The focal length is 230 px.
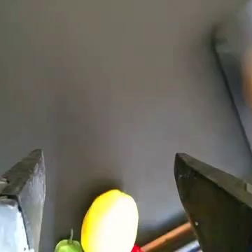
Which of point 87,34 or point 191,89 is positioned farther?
point 191,89

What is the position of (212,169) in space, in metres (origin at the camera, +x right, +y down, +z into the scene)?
(0.031, 0.016, 0.086)

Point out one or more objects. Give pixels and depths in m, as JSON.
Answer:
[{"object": "lemon", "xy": [108, 220], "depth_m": 0.194}]

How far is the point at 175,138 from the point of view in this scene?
24.4 centimetres

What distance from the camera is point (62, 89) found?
0.699 feet

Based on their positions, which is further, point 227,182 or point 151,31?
point 151,31

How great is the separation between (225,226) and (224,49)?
0.205m

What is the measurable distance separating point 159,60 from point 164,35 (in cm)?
2.5

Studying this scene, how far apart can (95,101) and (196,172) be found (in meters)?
0.152

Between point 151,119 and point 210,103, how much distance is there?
0.212ft

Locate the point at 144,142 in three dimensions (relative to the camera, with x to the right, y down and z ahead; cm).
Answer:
(1.8, 1.7, 23.7)

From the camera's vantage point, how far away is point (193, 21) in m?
0.233

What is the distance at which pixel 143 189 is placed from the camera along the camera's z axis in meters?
0.243

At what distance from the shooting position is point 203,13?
0.769ft

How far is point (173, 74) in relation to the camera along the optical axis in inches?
9.26

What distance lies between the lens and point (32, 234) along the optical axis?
0.075 m

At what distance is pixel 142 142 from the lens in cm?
23.7
